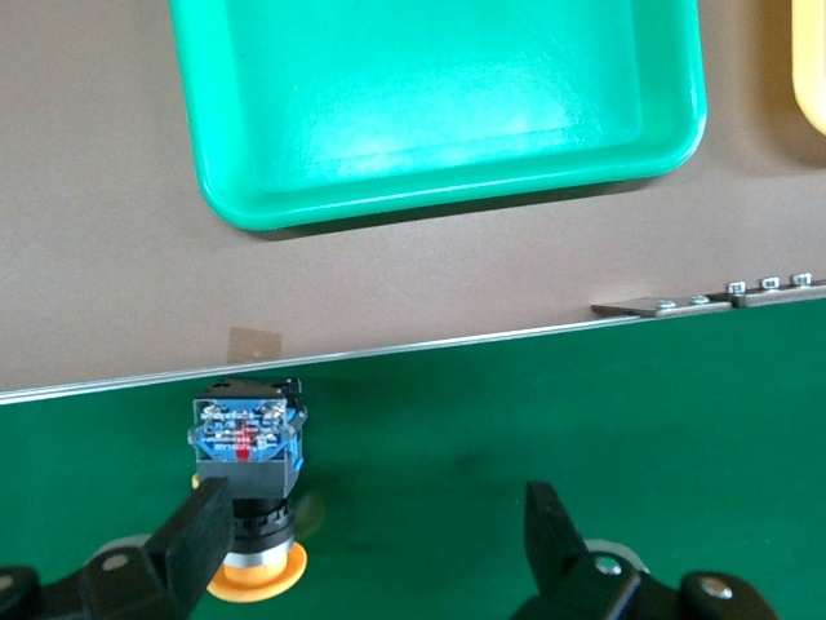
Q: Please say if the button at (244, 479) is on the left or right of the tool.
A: Left.
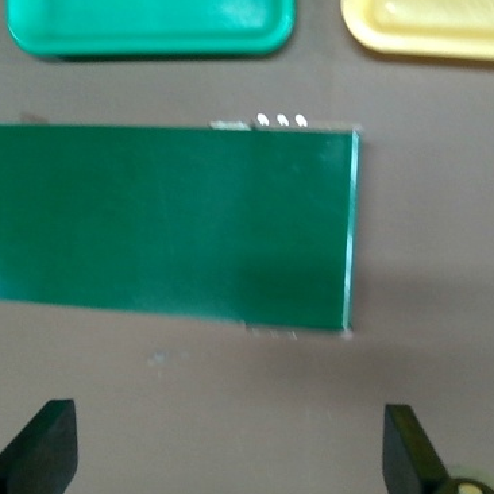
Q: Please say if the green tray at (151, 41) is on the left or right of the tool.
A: Left.
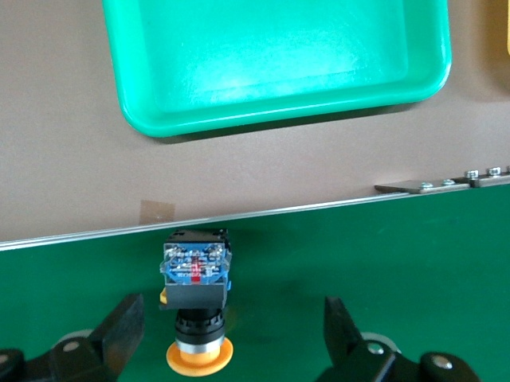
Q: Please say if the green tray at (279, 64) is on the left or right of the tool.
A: Right.
